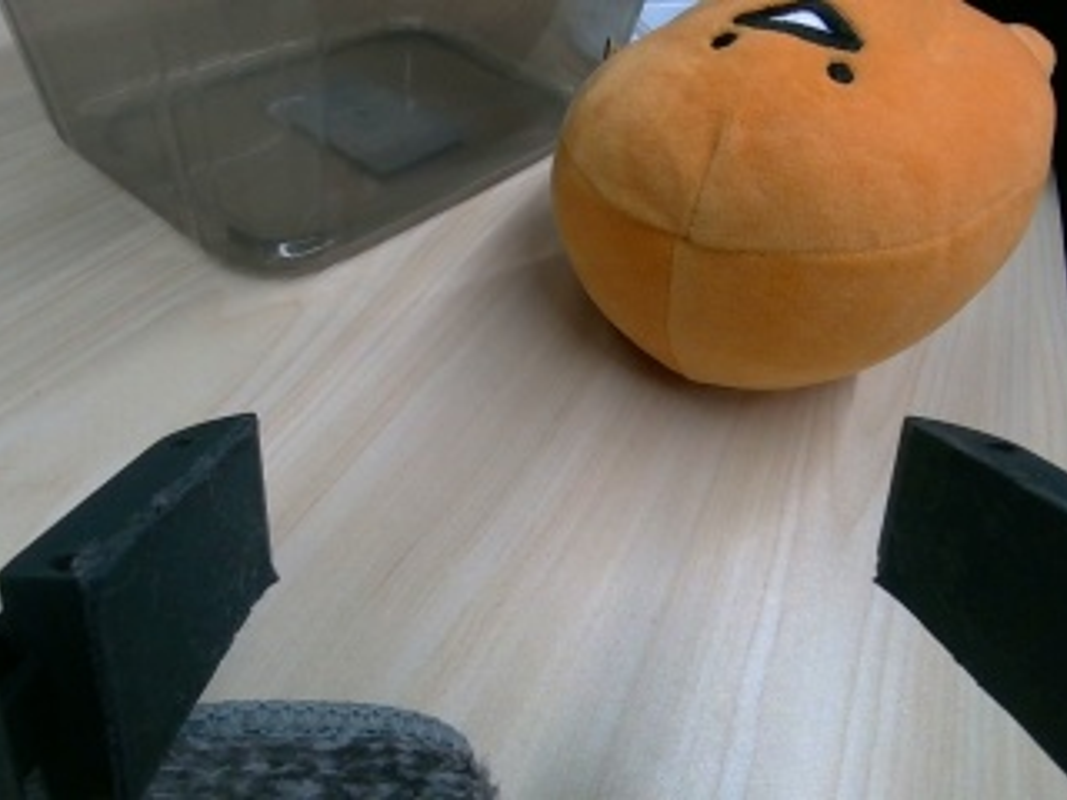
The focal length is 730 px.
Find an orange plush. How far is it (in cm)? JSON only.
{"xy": [801, 158], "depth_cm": 15.0}
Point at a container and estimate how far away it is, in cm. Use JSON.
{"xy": [295, 121], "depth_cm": 18.5}
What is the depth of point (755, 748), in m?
0.150
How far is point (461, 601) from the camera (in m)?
0.162
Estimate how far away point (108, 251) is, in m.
0.221
